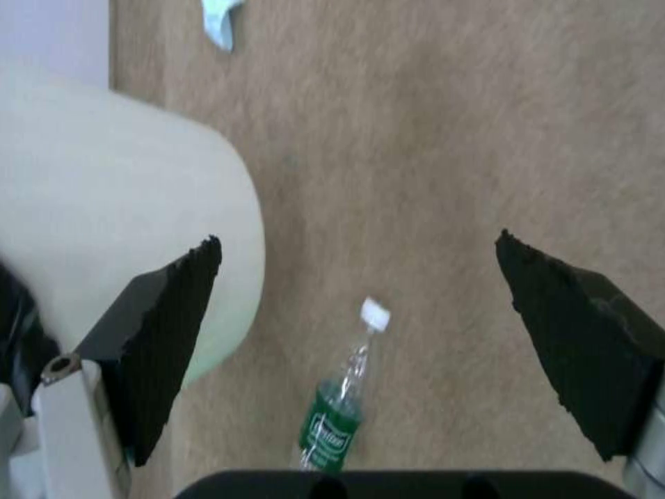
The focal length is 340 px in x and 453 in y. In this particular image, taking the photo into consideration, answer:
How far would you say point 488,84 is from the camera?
0.379m

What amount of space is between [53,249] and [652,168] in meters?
0.481

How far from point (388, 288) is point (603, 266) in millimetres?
215

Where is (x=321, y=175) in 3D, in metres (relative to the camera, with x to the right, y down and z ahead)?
(-0.016, -0.076, 0.465)

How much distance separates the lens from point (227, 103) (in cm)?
55.1

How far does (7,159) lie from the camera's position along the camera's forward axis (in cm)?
19.5

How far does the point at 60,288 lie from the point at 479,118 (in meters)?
0.397

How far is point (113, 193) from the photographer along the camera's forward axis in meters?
0.234

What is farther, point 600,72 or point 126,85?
point 126,85

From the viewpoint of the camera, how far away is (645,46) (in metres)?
0.321

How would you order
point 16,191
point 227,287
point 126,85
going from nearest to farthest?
point 16,191 → point 227,287 → point 126,85

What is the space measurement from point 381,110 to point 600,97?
22.8cm

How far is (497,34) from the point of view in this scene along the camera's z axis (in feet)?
1.242

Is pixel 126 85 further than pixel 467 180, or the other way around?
pixel 126 85

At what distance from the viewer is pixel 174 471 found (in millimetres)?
553

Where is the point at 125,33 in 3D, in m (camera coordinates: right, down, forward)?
(-0.425, -0.333, 0.688)

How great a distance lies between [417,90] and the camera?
1.361 feet

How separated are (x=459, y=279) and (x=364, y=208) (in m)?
0.133

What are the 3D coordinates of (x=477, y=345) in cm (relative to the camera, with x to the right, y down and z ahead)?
(15.8, 7.9, 36.7)

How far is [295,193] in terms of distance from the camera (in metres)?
0.481

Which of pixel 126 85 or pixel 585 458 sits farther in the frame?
pixel 126 85

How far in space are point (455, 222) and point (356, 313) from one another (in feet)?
0.479

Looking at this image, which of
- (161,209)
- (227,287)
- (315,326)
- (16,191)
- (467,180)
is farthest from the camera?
(315,326)
